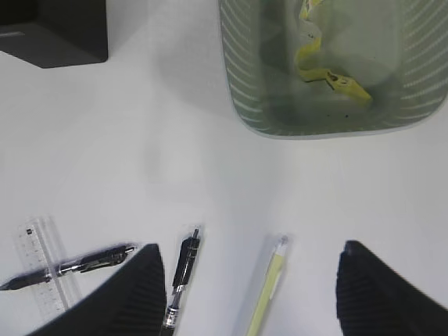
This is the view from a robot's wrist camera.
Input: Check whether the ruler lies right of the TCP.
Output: No.
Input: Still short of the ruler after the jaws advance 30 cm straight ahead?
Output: No.
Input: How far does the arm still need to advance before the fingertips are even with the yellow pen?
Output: 17.1 cm.
